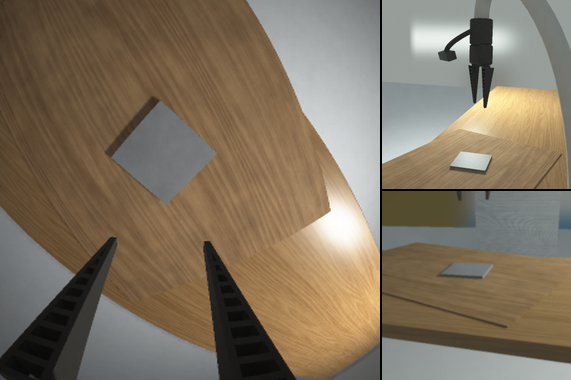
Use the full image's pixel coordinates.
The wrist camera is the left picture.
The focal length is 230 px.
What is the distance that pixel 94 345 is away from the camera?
1462 millimetres

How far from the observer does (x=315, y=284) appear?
43.3cm

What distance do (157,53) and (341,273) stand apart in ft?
1.90

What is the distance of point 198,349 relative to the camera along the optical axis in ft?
4.83

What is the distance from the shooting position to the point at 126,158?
305 mm

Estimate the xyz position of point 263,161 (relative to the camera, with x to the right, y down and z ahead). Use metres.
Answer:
(0.108, -0.042, 0.321)

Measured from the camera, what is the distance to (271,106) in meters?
0.29

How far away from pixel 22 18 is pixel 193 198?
417 mm

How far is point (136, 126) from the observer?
0.30m

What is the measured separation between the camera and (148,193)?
13.09 inches

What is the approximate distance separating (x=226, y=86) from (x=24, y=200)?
0.39 m

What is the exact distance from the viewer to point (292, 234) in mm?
372

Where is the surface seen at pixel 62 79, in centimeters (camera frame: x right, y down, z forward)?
(-18.5, -15.9, 26.3)

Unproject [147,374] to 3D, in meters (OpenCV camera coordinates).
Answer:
(-0.386, 1.802, 1.668)

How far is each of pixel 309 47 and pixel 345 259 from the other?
881 millimetres

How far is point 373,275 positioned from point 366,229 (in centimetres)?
20.3

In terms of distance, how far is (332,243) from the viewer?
39.1cm
